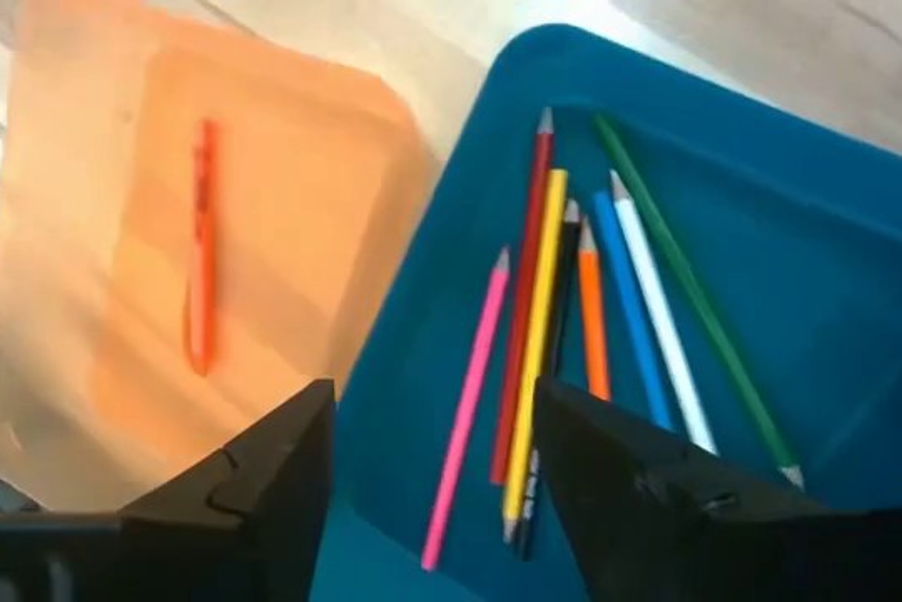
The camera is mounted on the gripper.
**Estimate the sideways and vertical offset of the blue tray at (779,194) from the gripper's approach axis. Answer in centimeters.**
right 14.2 centimeters, up 2.3 centimeters

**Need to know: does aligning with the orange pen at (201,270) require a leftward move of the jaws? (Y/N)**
Y

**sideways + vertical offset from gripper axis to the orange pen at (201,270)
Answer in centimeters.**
left 11.0 centimeters, down 3.1 centimeters

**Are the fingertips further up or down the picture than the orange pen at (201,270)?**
down

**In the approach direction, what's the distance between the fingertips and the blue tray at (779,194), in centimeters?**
11.1 centimeters

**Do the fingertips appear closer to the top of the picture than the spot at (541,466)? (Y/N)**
Y

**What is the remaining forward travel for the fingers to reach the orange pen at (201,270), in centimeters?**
19.0 centimeters

